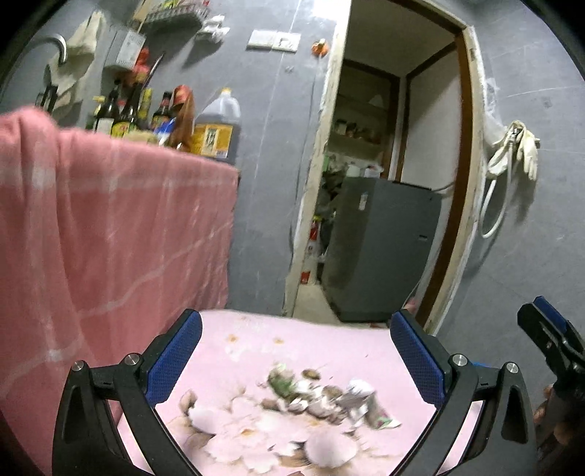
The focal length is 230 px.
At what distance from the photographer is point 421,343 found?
0.247 ft

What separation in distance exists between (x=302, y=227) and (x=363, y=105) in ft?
5.692

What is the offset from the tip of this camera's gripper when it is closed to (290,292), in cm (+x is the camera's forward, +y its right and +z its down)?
(65.2, -1.1, 12.4)

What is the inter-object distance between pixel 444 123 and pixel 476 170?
681 mm

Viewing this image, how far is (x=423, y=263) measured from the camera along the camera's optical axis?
119.6 cm

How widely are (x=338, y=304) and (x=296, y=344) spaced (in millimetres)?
1040

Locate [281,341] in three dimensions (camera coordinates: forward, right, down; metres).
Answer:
(0.309, -0.018, 0.138)

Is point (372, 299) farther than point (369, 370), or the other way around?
point (372, 299)

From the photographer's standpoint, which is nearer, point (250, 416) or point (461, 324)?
point (250, 416)

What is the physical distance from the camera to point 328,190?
1641 mm

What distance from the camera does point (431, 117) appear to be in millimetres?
1218

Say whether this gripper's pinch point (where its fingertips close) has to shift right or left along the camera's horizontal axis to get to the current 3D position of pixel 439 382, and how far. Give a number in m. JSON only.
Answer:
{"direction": "right", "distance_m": 0.050}

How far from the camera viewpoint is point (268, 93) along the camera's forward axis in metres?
0.587

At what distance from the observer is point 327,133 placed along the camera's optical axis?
650mm

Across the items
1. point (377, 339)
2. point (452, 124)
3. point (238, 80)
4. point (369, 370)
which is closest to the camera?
point (369, 370)

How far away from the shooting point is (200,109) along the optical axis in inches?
22.72

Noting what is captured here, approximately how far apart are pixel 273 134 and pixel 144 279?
578 mm

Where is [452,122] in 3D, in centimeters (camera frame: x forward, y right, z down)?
(99.5, 101.0, -79.0)

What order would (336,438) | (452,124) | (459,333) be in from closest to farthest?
(336,438)
(459,333)
(452,124)

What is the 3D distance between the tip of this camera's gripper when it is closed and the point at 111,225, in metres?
0.152

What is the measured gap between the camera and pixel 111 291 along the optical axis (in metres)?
0.144

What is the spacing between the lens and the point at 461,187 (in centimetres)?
79.3

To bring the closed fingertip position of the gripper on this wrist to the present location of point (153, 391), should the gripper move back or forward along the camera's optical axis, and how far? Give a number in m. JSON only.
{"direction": "back", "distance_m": 0.076}

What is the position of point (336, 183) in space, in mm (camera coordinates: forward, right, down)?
(1582, 311, -462)

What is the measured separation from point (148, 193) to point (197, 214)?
0.160 metres

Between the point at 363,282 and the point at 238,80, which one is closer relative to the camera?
the point at 238,80

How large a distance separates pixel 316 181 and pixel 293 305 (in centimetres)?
44.8
